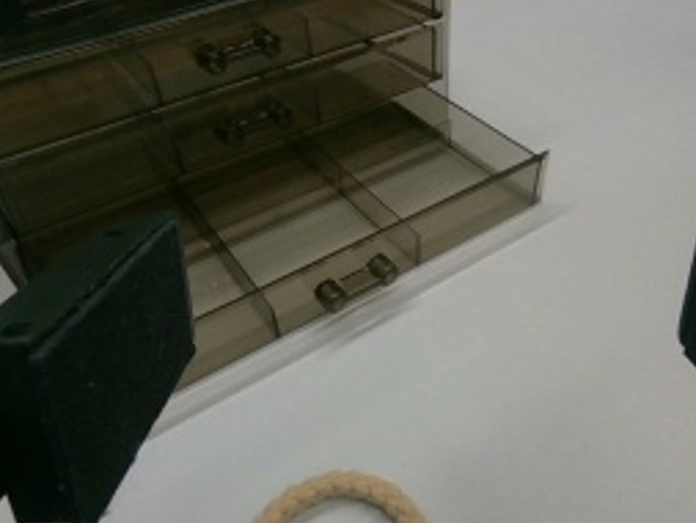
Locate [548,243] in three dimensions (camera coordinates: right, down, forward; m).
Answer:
(0.096, -0.009, 0.277)

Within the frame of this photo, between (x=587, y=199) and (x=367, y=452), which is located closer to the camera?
(x=367, y=452)

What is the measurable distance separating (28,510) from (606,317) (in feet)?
0.723

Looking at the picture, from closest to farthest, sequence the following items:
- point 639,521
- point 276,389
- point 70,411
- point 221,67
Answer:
point 70,411
point 639,521
point 276,389
point 221,67

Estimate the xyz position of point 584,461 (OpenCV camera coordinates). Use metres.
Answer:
(0.080, 0.067, 0.193)

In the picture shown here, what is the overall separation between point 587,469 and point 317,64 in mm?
207

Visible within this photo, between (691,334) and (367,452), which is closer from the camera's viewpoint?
(691,334)

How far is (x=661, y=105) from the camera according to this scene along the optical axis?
1.191 feet

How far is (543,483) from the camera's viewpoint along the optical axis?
189mm

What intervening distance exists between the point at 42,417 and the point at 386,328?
0.188 metres

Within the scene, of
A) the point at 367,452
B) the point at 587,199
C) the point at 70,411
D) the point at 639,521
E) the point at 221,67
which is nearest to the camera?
the point at 70,411

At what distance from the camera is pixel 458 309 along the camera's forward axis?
25.1 cm

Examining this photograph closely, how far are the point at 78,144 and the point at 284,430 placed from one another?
0.140 m

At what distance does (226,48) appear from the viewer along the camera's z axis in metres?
0.255

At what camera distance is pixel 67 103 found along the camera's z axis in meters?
0.237

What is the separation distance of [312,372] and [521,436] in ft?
0.270

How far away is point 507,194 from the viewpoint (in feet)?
0.912

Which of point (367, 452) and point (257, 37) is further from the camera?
point (257, 37)

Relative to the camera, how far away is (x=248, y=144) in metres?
0.284

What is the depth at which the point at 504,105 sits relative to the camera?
1.250 ft

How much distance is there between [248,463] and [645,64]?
0.378 metres

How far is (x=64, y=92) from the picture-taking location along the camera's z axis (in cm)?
23.4

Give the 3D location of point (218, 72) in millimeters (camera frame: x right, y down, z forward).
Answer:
(-53, -78, 252)
